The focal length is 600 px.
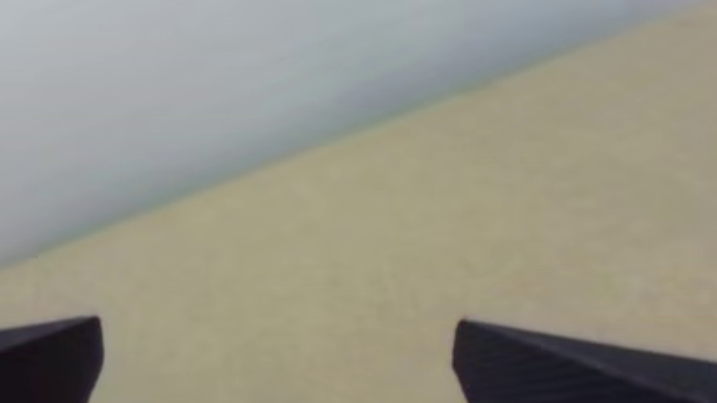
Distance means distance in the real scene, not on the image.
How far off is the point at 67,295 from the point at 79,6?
0.28 m

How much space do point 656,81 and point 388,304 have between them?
33.4 cm

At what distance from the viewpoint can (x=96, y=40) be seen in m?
0.50

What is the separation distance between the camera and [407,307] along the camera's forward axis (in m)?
0.29

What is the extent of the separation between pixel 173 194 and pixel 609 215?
1.365ft

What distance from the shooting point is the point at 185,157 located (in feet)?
1.88

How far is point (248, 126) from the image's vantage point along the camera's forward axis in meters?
0.59

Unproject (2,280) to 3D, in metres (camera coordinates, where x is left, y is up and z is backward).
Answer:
(0.280, -0.065, -0.416)

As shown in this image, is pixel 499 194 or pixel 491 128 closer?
pixel 499 194

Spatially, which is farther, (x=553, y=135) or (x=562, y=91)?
(x=562, y=91)

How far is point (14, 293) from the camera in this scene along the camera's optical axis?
39.0 cm

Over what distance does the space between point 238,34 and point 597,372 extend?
0.54m

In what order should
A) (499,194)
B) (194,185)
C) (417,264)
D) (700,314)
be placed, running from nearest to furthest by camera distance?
(700,314) < (417,264) < (499,194) < (194,185)

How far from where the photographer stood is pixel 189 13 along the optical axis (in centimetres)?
53.2

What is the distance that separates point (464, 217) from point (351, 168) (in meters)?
0.12

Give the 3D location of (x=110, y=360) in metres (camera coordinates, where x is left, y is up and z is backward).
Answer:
(0.133, -0.088, -0.301)

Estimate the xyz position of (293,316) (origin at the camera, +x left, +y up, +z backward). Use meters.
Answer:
(0.032, -0.059, -0.305)

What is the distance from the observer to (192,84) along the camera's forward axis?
1.822 ft

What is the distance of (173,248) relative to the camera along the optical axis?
0.40m

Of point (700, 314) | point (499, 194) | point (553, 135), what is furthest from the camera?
point (553, 135)

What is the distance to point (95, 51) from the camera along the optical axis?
506 mm

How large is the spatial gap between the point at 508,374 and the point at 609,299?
19.3 centimetres

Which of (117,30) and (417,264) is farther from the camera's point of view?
(117,30)
